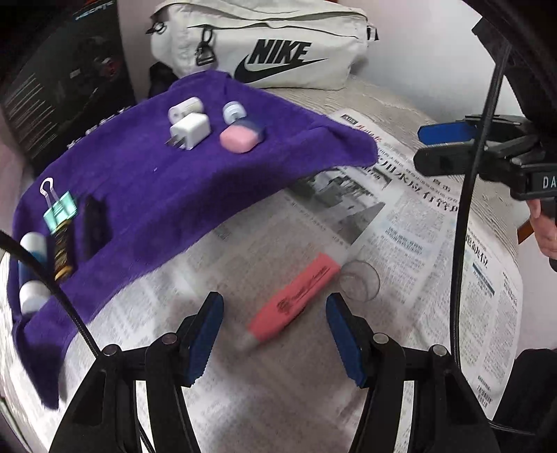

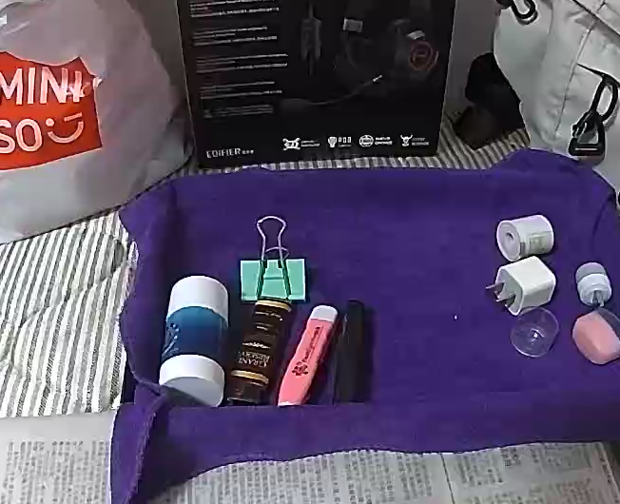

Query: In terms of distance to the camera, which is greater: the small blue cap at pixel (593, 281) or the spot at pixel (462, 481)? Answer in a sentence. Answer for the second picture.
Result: The small blue cap at pixel (593, 281) is more distant.
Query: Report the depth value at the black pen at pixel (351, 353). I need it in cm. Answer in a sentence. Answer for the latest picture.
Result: It's 32 centimetres away.
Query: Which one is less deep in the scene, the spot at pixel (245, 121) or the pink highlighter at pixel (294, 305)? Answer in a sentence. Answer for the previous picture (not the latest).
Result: The nearer one is the pink highlighter at pixel (294, 305).
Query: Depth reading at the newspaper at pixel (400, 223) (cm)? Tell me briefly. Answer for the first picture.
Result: Around 16 centimetres.
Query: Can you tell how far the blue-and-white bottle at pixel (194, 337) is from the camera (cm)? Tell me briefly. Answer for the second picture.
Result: Estimated at 31 centimetres.
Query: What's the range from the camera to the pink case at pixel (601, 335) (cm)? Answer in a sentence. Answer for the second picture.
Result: The camera is 32 centimetres from the pink case at pixel (601, 335).
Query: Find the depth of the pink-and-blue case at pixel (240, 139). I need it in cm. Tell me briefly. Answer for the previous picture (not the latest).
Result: About 17 centimetres.
